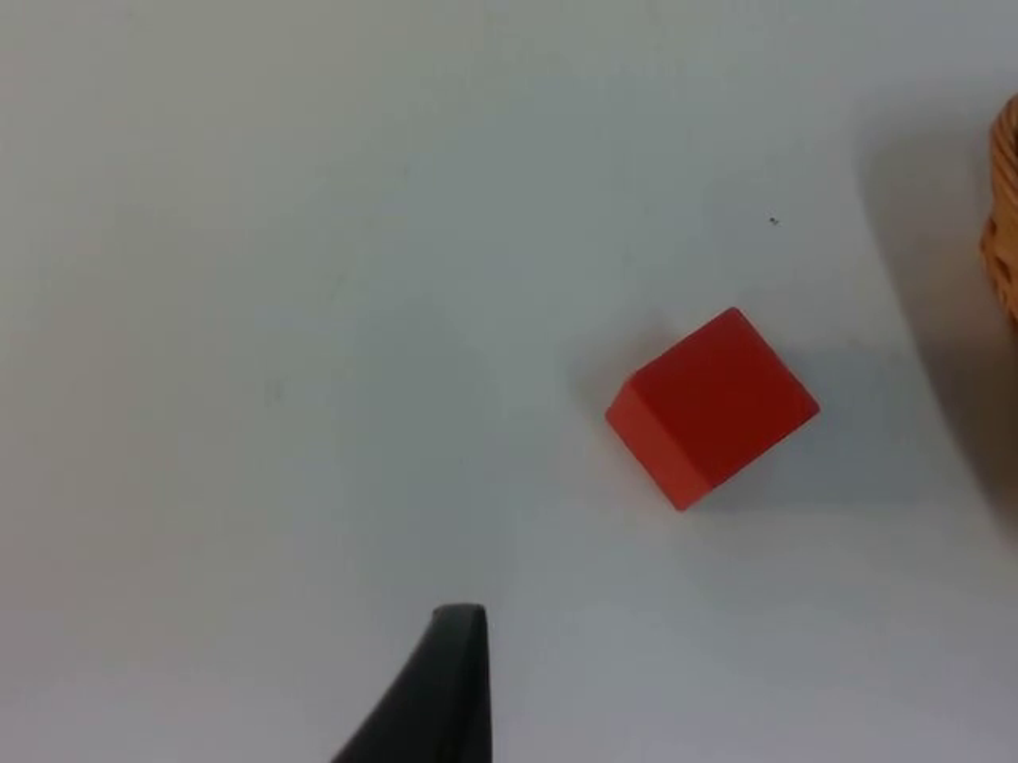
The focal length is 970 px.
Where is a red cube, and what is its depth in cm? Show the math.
Location: (719, 398)
Endpoints: (637, 458), (775, 356)
Apparent size = √((775 − 637)² + (458 − 356)²) = 172 px
Real size ≈ 6.3 cm
Depth = focal length × real size / apparent size = 970 × 6.3 / 172 = 35.5 cm
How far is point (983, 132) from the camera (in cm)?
43.5
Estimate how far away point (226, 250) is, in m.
0.389
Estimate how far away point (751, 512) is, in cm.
37.3
